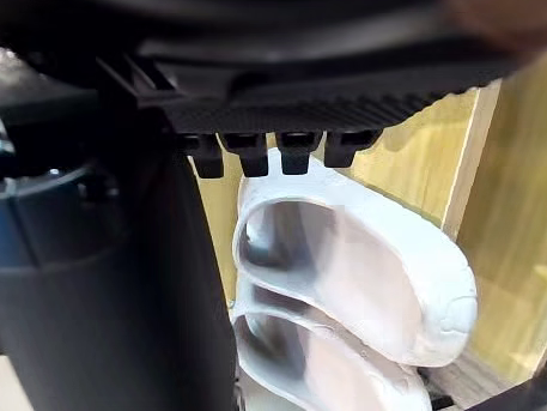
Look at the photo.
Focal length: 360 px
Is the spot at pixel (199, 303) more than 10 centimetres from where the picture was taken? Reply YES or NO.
NO.
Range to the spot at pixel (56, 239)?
4.7 centimetres.
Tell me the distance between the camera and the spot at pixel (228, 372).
7.3 centimetres.
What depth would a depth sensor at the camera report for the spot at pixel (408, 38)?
4.7 centimetres.
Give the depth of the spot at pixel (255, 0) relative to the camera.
4.3 centimetres.
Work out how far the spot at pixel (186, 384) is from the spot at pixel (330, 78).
5.5 centimetres.
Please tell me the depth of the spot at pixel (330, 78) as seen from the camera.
5.2 centimetres.
